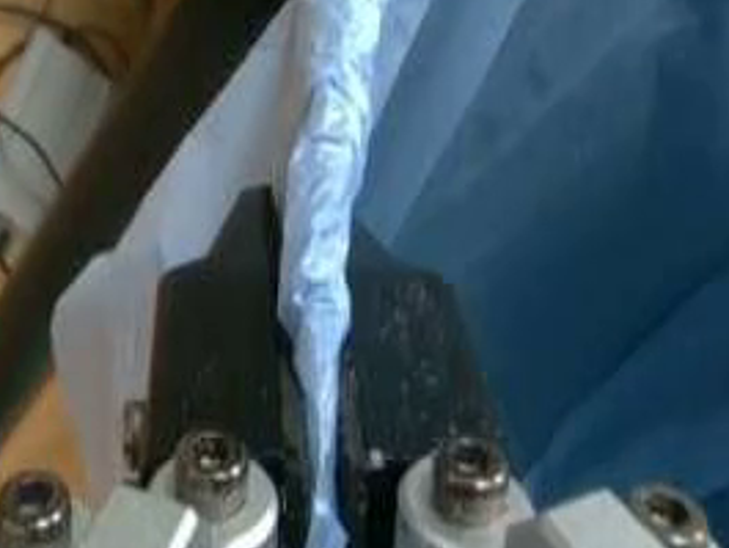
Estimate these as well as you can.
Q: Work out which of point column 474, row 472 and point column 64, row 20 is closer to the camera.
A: Looks like point column 474, row 472.
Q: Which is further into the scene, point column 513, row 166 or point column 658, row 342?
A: point column 658, row 342
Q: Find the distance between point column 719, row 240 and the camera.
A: Close to 8.8 inches.
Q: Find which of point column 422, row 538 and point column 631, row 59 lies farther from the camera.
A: Point column 631, row 59 sits farther back.
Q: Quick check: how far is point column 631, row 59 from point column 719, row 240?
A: About 1.8 inches apart.
